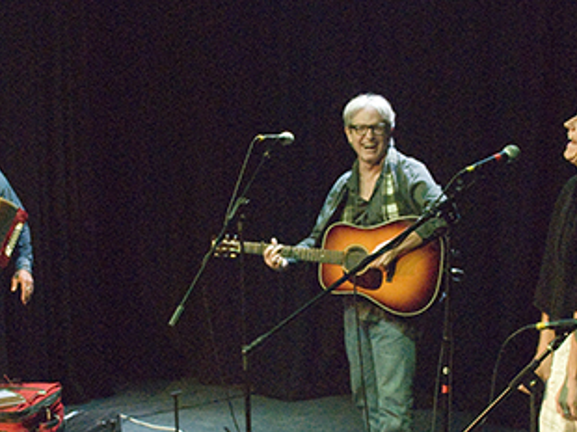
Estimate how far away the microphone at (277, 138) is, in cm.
351.2
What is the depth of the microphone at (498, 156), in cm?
264.1
